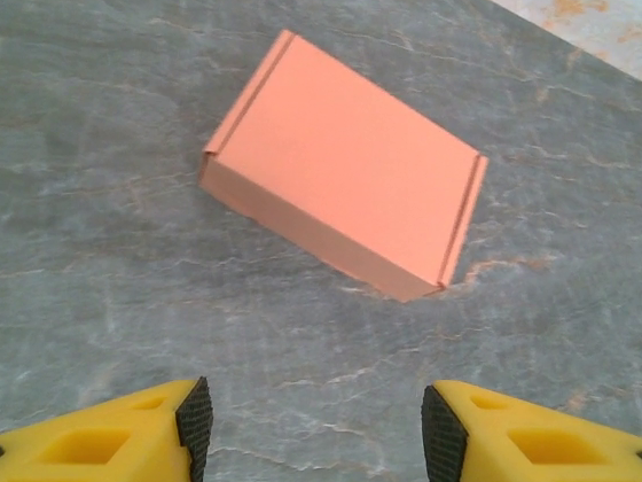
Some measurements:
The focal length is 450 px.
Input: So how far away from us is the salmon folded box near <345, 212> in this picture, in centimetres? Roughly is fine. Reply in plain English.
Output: The camera sees the salmon folded box near <345, 212> at a depth of 25 centimetres.
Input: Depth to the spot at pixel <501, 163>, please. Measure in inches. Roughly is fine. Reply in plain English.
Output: The depth of the spot at pixel <501, 163> is 14 inches.
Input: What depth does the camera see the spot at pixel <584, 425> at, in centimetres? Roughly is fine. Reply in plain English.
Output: The camera sees the spot at pixel <584, 425> at a depth of 7 centimetres.
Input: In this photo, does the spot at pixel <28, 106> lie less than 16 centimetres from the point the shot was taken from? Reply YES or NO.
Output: NO.
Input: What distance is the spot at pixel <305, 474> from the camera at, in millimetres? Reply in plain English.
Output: Measured from the camera, the spot at pixel <305, 474> is 239 millimetres away.
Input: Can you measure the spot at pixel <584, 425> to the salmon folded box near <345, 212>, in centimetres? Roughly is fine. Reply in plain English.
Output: distance from the spot at pixel <584, 425> to the salmon folded box near <345, 212> is roughly 18 centimetres
